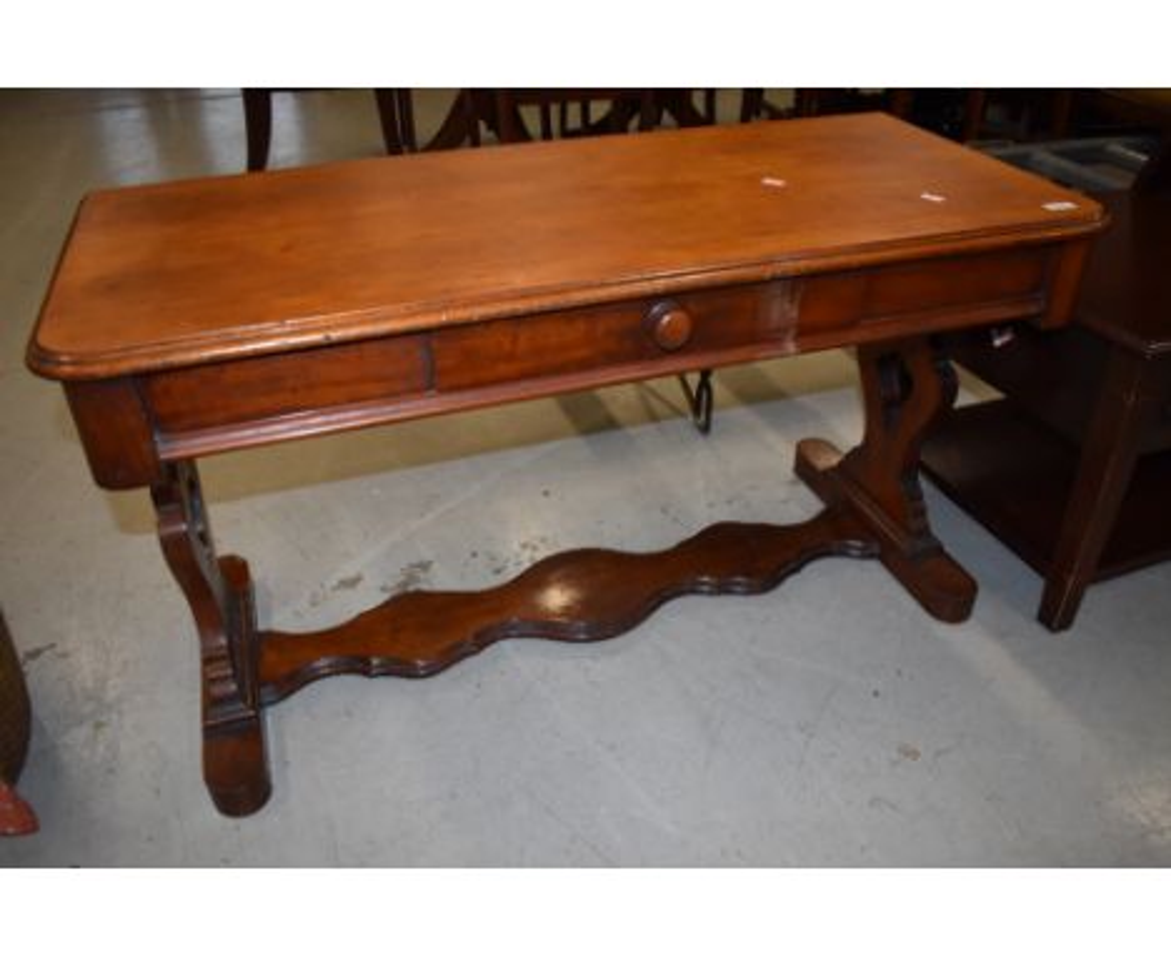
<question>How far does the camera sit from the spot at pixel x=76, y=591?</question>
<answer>approximately 2.16 m</answer>
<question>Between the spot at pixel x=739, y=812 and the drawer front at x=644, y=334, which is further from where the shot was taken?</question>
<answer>the spot at pixel x=739, y=812</answer>
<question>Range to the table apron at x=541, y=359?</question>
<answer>approximately 1.51 m</answer>
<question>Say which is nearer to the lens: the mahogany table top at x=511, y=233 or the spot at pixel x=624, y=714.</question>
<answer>the mahogany table top at x=511, y=233</answer>
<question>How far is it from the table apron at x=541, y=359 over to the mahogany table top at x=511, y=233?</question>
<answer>approximately 0.16 m</answer>
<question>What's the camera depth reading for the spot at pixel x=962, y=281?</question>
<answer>approximately 1.63 m</answer>
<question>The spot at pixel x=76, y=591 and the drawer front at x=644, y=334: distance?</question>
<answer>approximately 1.10 m</answer>
